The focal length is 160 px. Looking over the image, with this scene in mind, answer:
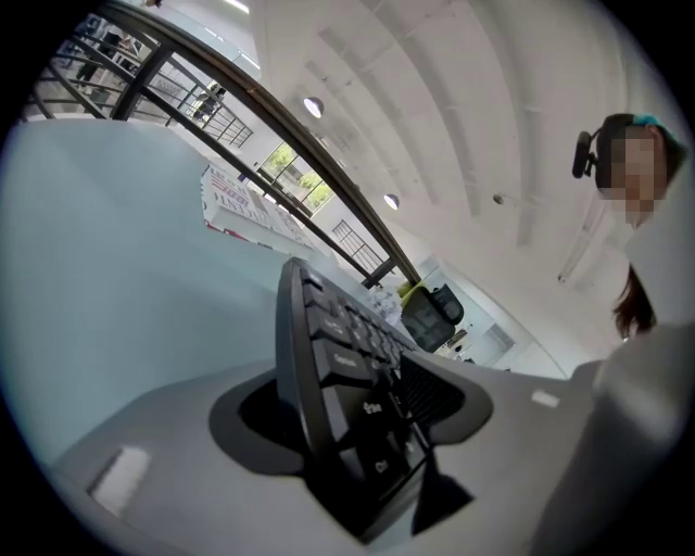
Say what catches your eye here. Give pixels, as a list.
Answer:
- keyboard (337,369)

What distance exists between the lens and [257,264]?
0.22 m

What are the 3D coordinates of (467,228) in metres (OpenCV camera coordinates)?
(3.328, -1.311, 3.956)

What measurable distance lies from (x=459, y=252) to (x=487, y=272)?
3.071ft

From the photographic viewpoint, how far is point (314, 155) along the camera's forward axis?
48.0cm

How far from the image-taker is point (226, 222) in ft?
0.63

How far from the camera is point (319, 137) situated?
4.94 m

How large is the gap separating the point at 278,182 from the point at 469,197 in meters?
6.61

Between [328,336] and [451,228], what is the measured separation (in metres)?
5.46

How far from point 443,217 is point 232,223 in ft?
18.56

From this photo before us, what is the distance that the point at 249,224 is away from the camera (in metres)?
0.22

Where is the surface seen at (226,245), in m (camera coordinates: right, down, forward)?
(-0.166, -0.039, 0.186)

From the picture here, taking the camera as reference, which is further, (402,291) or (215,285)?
(402,291)

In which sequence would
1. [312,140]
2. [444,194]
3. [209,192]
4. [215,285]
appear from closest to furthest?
[215,285]
[209,192]
[312,140]
[444,194]

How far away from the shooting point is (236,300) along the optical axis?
0.15 m

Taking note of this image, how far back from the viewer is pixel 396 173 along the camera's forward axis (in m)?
4.66

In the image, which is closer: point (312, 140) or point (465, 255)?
point (312, 140)

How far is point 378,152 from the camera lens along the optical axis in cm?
441.2
